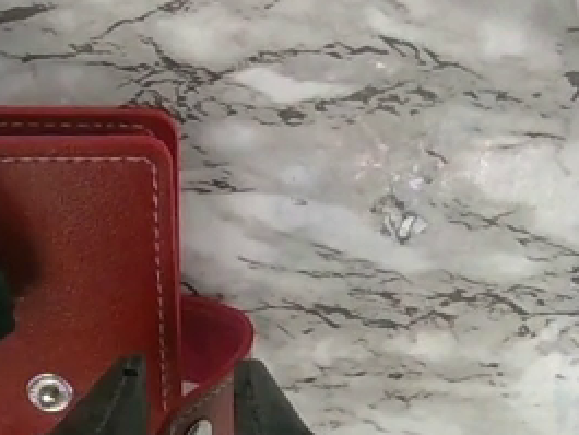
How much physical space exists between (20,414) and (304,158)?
75 mm

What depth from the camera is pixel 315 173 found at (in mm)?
172

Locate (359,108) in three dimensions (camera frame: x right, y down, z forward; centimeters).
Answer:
(1.3, -2.1, 16.7)

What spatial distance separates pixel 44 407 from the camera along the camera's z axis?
16.1cm

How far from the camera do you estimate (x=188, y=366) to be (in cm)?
17.1

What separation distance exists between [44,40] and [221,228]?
5.0cm

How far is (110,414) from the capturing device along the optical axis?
0.373 ft

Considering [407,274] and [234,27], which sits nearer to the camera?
[234,27]

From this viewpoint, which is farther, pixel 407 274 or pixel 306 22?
pixel 407 274

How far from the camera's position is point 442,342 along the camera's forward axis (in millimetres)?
193

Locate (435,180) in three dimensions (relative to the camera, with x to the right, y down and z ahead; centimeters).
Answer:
(2.9, -0.7, 17.5)

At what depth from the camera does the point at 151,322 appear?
0.512 ft

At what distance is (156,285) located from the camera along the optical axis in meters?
0.153

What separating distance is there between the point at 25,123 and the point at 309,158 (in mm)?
55

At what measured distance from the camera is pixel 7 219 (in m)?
0.146

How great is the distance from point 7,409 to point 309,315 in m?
0.066

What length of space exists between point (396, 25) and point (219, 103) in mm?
36

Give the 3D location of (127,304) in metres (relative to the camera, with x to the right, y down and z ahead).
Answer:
(-0.030, 0.016, 0.154)

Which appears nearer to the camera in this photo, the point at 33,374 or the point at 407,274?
the point at 33,374

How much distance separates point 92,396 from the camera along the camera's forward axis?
0.122 m
